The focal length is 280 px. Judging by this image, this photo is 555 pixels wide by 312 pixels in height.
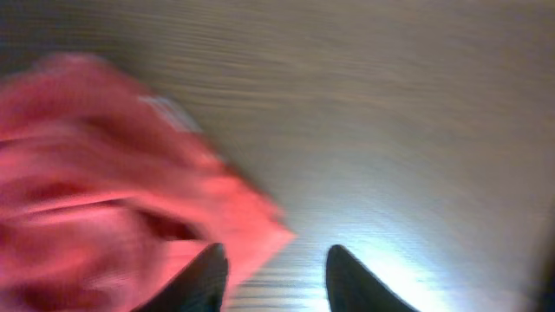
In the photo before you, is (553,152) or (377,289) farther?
(553,152)

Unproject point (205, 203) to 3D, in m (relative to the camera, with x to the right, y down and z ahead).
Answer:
(-0.055, 0.038, 0.223)

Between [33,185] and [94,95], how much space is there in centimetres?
7.8

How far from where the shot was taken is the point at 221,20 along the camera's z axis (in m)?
0.215

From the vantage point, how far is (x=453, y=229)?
264 millimetres

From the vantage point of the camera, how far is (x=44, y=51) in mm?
198

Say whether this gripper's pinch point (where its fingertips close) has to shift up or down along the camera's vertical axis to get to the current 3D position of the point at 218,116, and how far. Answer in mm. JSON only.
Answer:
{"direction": "up", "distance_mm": 65}

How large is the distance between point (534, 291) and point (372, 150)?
233 millimetres

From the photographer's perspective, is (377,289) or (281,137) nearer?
(377,289)

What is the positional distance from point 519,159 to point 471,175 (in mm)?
55

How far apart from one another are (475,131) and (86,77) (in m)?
0.330

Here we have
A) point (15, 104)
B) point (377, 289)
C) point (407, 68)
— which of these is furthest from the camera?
point (407, 68)

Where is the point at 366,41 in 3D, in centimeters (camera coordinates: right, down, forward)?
(7.7, -9.6, 23.5)

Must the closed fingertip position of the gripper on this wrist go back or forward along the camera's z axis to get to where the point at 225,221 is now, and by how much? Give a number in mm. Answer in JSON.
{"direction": "forward", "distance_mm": 132}

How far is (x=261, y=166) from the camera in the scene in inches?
9.02

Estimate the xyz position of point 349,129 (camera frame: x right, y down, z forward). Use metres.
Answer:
(0.063, -0.022, 0.238)

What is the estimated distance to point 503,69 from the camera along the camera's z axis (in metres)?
0.258

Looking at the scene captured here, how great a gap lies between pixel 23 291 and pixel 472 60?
1.335 feet

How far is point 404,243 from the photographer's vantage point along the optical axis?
0.256m

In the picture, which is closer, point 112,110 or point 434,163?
point 112,110

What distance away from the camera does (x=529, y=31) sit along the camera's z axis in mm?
259

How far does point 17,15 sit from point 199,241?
0.674 ft

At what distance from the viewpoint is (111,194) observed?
21.0 cm

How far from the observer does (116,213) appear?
0.693 ft

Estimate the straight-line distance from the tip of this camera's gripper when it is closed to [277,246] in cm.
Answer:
14.7

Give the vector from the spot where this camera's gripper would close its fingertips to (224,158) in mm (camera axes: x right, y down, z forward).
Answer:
(-40, -32, 129)

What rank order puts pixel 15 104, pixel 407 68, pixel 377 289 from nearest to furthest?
pixel 377 289, pixel 15 104, pixel 407 68
